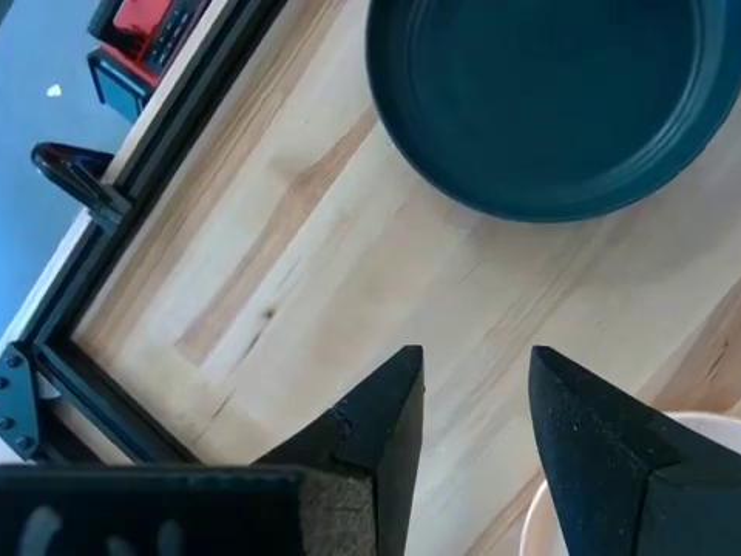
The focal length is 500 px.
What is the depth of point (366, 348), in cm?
32.0
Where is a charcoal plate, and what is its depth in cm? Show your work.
Location: (558, 93)
Opposite edges: (378, 111), (729, 111)
Span in pixels = 729 - 378 = 351 px
Physical span ≈ 18.3 cm
Depth = focal length × physical span / span in pixels = 500 × 18.3 / 351 = 26.1 cm
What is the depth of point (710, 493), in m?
0.048
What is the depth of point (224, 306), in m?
0.337
